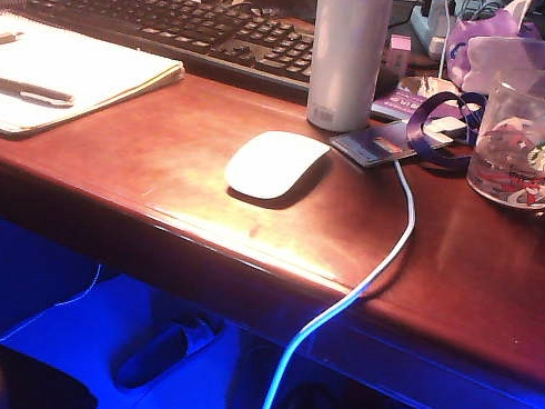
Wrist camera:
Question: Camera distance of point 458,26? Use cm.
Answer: 63.5 centimetres

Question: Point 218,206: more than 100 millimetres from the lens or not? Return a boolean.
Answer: true

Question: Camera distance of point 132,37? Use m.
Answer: 0.626 metres

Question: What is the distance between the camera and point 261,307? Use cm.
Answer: 32.5 centimetres

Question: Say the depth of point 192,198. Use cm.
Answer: 37.4 centimetres

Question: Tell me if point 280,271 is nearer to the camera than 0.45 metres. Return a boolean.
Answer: true

